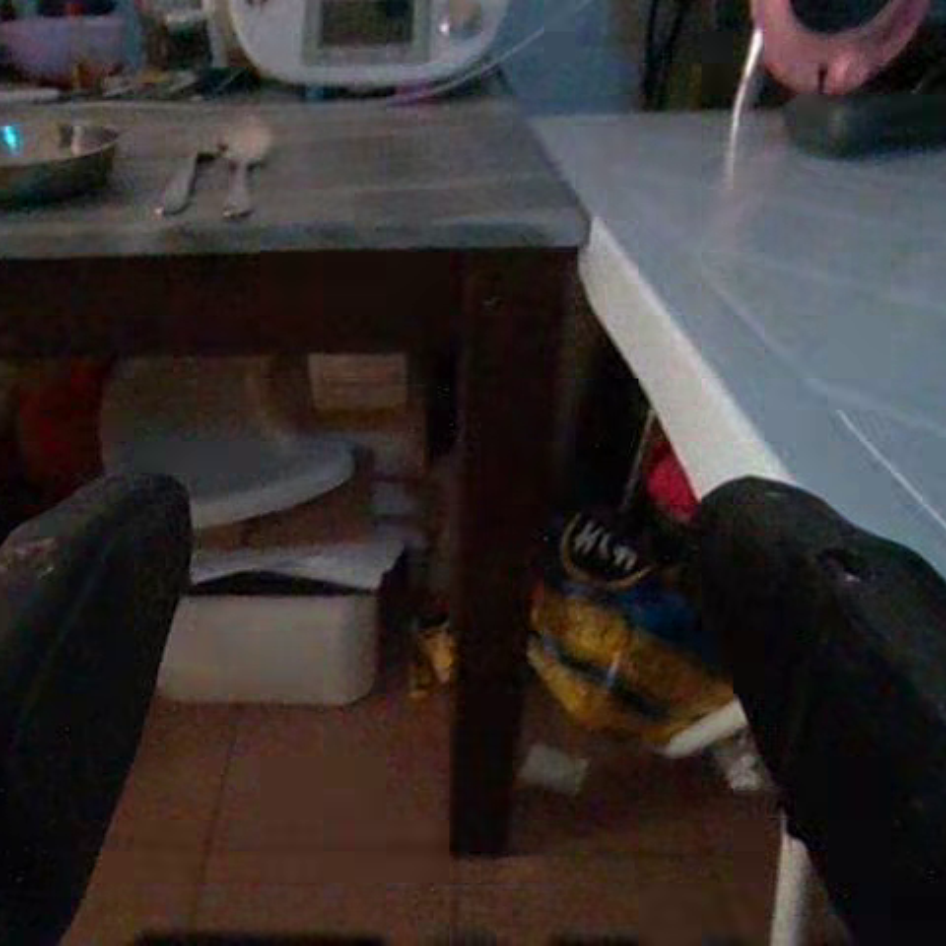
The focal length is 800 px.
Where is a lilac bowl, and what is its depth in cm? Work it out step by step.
Pixel: (46, 48)
Opposite edges: (9, 52), (123, 48)
Span in pixels = sqrt((123 - 9)**2 + (52 - 48)**2) = 114 px
Physical span ~ 13.4 cm
Depth = focal length * physical span / span in pixels = 800 * 13.4 / 114 = 94.0 cm
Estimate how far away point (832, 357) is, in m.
0.27
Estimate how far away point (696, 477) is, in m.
0.27
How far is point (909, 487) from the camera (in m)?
0.21
